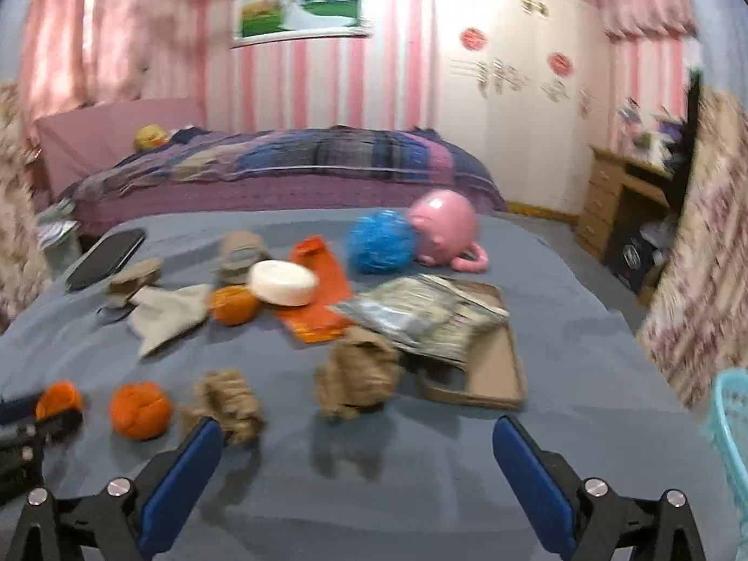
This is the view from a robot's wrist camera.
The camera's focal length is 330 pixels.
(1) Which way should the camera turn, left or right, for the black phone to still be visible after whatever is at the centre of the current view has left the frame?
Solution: Left
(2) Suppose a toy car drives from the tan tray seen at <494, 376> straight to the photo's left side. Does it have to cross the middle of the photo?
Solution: Yes
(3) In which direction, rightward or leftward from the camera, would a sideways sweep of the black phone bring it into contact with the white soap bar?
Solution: Rightward
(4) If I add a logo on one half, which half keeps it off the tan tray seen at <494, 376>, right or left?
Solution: Left
